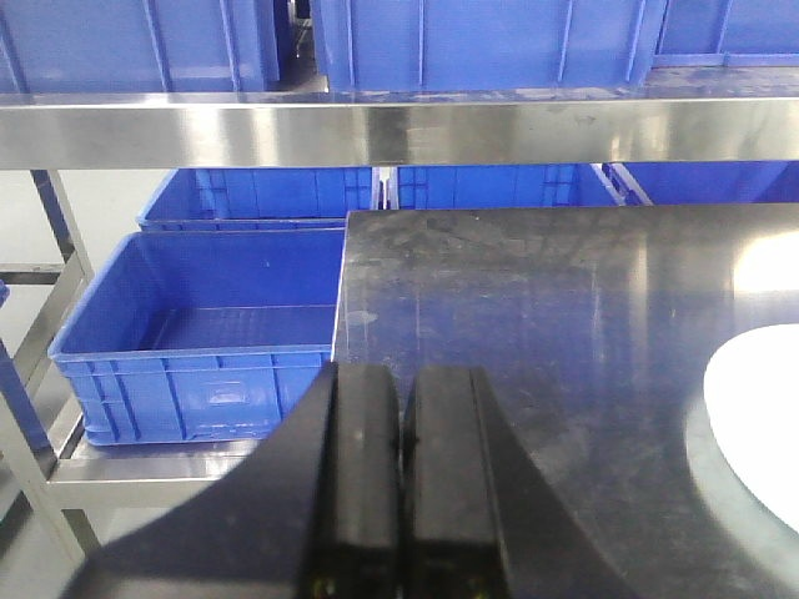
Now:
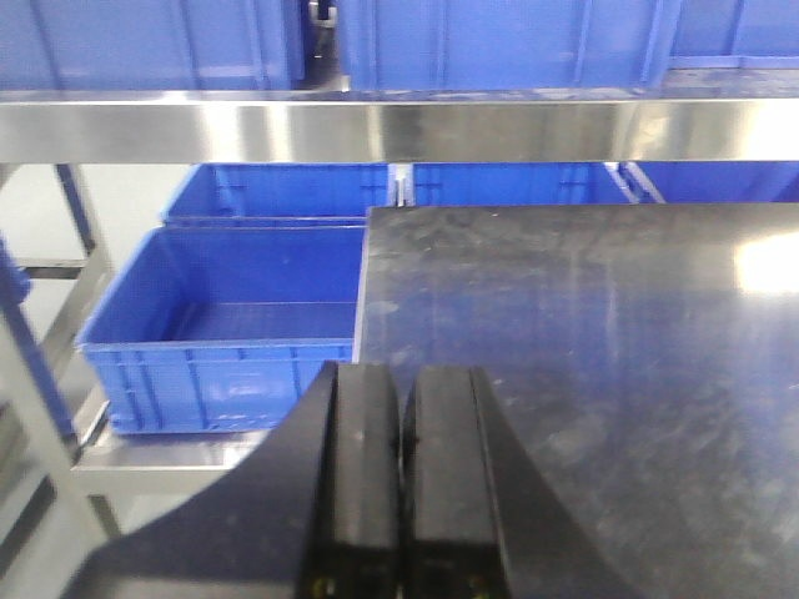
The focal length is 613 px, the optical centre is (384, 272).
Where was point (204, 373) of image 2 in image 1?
[182, 382]
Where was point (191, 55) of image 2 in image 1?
[163, 56]
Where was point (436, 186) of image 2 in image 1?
[421, 186]
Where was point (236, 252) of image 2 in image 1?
[217, 256]
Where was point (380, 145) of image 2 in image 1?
[359, 147]
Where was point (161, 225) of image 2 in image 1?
[139, 229]
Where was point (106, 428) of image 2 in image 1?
[82, 440]
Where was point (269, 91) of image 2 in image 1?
[243, 93]
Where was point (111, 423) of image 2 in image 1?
[87, 435]
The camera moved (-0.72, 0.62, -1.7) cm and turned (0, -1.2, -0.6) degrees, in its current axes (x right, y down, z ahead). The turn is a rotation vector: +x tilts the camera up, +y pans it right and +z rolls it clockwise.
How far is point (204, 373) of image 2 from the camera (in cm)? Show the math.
Match in image 1: (182, 382)
Lens distortion: small
Without the rotation = (182, 382) rotated by (0, 1.2, 0.6) degrees = (195, 379)
Parallax in x = 195 - 204 = -9 px, too small to triangulate
Depth ≈ 90.3 cm
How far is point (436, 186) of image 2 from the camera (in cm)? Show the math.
Match in image 1: (421, 186)
Lens distortion: small
Without the rotation = (421, 186) rotated by (0, 1.2, 0.6) degrees = (435, 186)
Parallax in x = 435 - 436 = -1 px, too small to triangulate
Depth ≈ 130.7 cm
